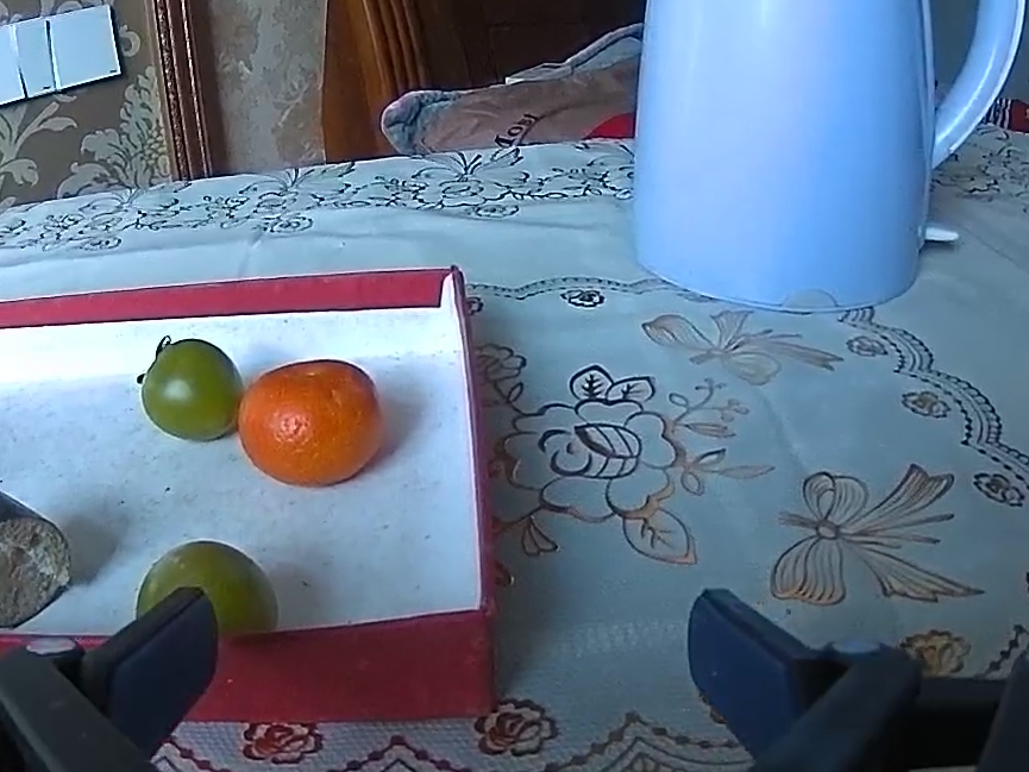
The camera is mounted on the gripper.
Q1. If claim one is that the orange @ [309, 418] is narrower than the white kettle and claim two is that the orange @ [309, 418] is wider than the white kettle, which is mistaken, claim two or claim one?
[1] claim one
[2] claim two
A1. [2]

Q2. If a robot correctly reported which side of the white kettle the green tomato @ [190, 386] is on, what did it report, right or left?
[1] right
[2] left
A2. [2]

Q3. When carrying the orange @ [309, 418] past obstacles, does the arm need less clearance than with the white kettle?
[1] yes
[2] no
A3. [1]

Q4. If someone blew on the white kettle from the side facing away from the middle of the photo, which way would it drift in the image, left or right?
[1] left
[2] right
A4. [1]

Q5. When a scanner sweeps this picture from top to bottom, does it reach the white kettle later than the green tomato @ [190, 386]?
[1] no
[2] yes
A5. [1]

